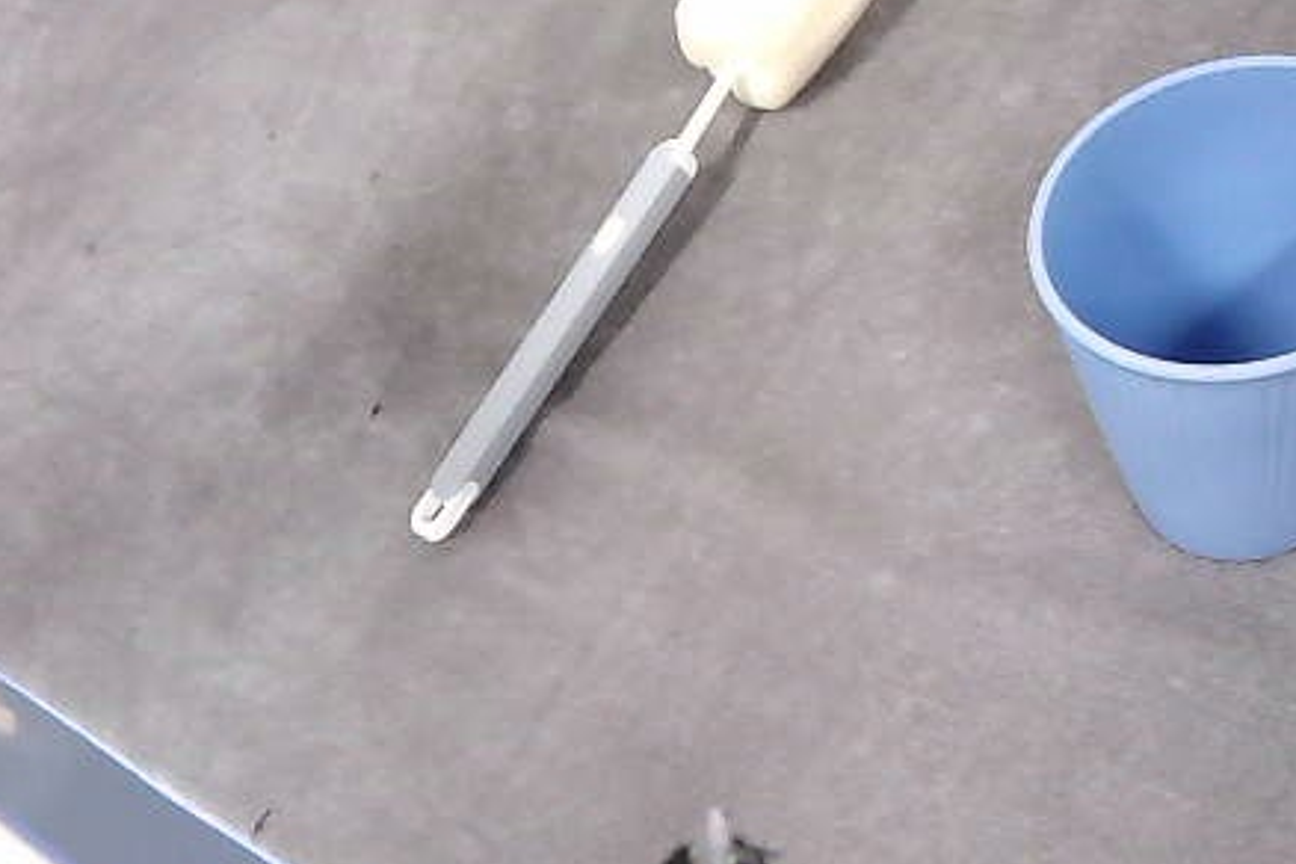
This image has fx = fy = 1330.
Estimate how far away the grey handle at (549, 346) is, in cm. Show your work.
Real size ≈ 16.3 cm
Endpoints: (423, 534), (682, 148)
Size in the image = √((682 - 423)² + (534 - 148)²) = 465 px
Distance from the camera = focal length · real size / size in the image = 1330 · 16.3 / 465 = 46.6 cm
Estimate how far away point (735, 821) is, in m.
0.375
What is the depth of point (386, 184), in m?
0.541
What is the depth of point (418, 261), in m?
0.515
